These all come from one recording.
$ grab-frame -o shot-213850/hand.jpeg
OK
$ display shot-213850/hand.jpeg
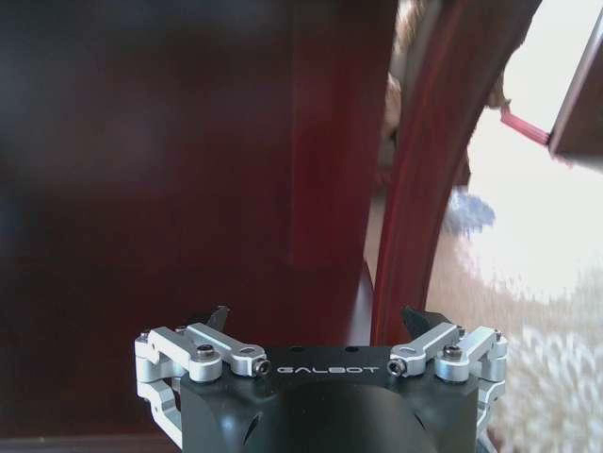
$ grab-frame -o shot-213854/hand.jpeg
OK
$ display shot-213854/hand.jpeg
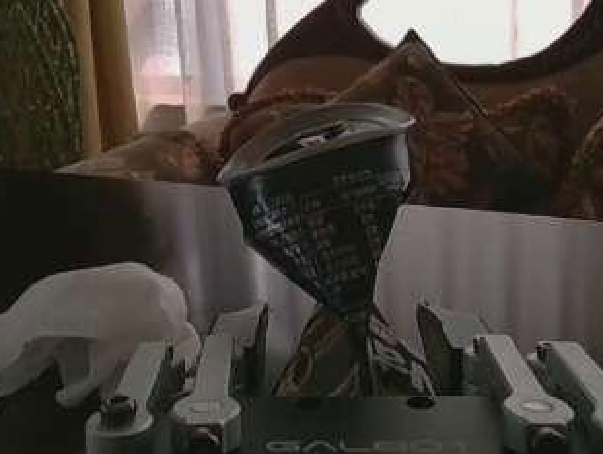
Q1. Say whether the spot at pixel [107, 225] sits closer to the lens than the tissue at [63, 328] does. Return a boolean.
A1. false

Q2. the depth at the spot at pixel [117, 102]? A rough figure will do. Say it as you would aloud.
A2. one hundred eight inches

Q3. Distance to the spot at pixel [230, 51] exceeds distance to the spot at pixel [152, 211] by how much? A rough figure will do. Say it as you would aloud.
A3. eighty-two inches

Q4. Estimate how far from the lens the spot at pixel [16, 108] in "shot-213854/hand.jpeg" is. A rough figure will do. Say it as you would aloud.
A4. eighty inches

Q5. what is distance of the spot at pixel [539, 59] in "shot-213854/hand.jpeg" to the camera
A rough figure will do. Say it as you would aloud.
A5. sixty-one inches

